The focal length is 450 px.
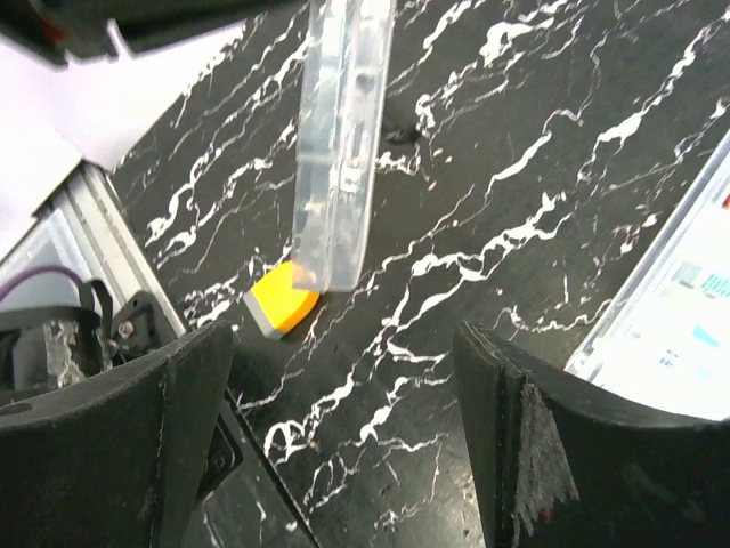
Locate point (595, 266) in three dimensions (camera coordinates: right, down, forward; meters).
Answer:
(0.146, -0.007, 0.284)

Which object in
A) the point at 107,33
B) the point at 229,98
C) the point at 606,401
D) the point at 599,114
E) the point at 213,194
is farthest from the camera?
the point at 229,98

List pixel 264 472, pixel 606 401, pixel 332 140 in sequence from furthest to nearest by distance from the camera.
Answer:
pixel 264 472, pixel 332 140, pixel 606 401

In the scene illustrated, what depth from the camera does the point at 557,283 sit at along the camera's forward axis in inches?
11.41

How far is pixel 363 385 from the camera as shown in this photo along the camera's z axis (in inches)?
12.68

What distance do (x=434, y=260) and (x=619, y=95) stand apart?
171 mm

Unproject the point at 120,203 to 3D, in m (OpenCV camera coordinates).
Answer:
(-0.268, -0.081, 0.486)

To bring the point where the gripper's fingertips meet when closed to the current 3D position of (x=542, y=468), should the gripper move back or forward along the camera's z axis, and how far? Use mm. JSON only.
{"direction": "back", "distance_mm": 71}

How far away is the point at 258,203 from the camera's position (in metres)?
0.41

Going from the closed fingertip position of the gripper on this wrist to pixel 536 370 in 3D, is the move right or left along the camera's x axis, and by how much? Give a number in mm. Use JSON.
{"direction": "right", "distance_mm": 45}

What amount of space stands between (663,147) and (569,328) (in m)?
0.13

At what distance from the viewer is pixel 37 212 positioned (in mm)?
536

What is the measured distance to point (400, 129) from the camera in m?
0.37

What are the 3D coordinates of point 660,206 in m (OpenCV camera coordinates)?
(0.185, -0.045, 0.279)

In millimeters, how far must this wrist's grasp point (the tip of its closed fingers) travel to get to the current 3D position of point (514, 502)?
75

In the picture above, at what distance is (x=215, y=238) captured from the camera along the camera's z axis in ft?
1.37

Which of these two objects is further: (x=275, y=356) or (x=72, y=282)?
(x=72, y=282)

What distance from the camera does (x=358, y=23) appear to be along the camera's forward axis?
0.12m

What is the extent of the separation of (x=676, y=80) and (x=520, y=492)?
1.058 feet

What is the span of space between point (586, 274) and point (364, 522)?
0.22m

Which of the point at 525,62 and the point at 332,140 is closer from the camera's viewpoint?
the point at 332,140

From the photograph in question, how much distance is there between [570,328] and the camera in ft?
0.92

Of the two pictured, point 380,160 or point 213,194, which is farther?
point 213,194

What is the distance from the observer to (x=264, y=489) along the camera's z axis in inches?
13.05

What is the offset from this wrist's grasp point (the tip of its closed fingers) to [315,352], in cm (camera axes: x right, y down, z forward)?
(-3.1, 4.0, 19.5)

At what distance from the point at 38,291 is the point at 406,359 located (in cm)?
44.5

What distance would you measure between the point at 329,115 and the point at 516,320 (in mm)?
210
